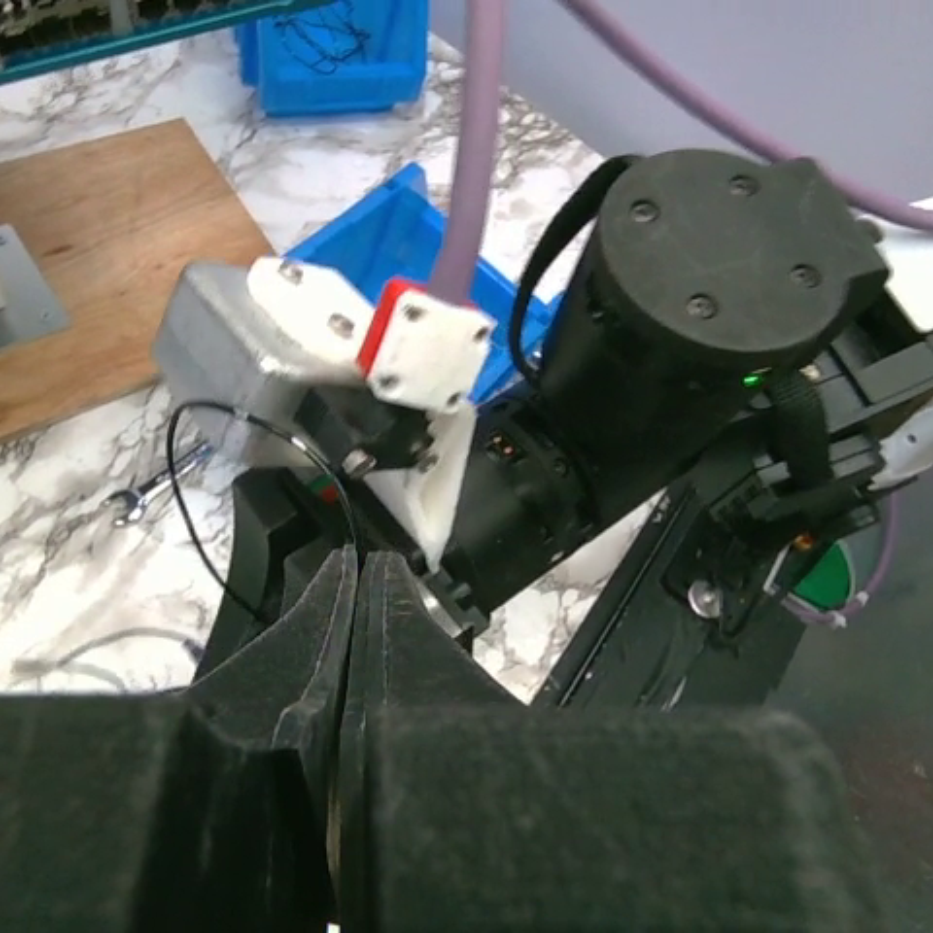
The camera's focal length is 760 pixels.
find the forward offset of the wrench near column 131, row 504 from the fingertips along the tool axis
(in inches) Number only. 9
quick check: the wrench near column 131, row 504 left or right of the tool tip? left
